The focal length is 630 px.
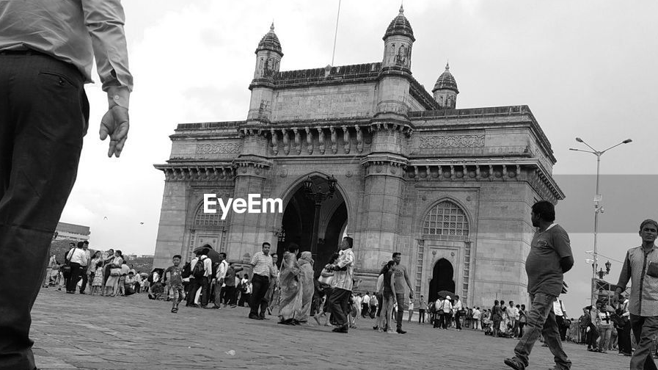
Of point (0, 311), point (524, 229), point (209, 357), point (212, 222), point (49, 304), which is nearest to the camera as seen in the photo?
point (0, 311)

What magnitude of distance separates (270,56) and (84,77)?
32797 millimetres

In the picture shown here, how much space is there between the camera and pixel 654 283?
6733mm

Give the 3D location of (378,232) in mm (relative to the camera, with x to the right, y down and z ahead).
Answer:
(2325, 2212, 29116)

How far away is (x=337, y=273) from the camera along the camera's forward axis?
39.0ft

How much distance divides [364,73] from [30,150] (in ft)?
99.8

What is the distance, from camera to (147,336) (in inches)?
228

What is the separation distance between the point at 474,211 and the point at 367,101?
7.84 m

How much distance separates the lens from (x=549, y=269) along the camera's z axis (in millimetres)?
6692

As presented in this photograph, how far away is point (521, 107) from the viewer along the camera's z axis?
28.9 metres

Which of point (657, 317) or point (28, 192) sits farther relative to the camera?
point (657, 317)

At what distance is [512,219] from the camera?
91.5 ft

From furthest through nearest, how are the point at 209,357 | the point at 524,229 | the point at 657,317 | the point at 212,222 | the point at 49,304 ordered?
the point at 212,222, the point at 524,229, the point at 49,304, the point at 657,317, the point at 209,357

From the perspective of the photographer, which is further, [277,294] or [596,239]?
[596,239]

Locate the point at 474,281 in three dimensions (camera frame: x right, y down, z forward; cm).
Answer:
(656, 434, 2803)

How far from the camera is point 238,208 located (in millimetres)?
32953

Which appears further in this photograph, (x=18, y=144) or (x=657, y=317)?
(x=657, y=317)

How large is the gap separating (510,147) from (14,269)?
27.9 metres

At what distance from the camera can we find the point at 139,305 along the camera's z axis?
49.6ft

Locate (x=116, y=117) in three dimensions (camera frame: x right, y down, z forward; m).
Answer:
(-0.89, -0.28, 2.61)

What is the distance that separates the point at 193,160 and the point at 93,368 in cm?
3395

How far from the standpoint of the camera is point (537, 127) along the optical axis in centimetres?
2954

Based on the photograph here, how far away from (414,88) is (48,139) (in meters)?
30.7
